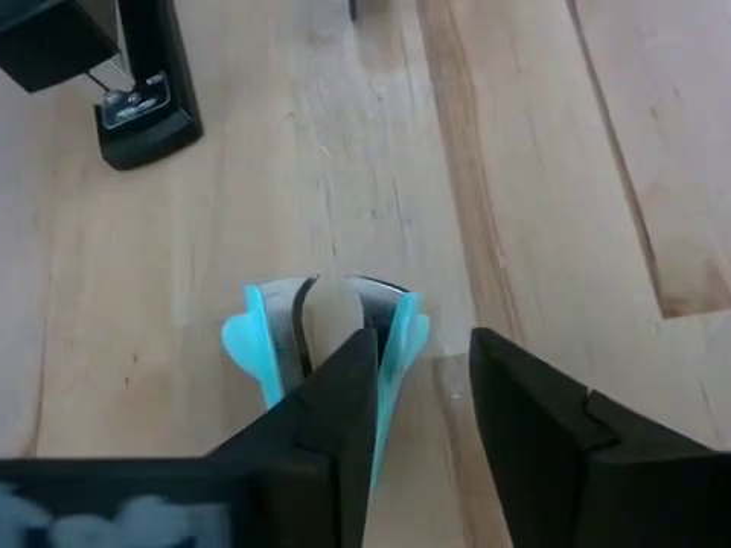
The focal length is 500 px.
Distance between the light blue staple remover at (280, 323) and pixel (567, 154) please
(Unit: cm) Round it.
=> 9 cm
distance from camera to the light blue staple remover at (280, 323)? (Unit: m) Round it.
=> 0.13 m
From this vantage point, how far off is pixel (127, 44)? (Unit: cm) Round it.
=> 17 cm
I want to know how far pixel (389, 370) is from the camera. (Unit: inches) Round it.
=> 5 in
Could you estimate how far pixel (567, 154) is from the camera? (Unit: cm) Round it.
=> 13 cm
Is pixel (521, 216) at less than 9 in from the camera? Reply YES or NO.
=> YES
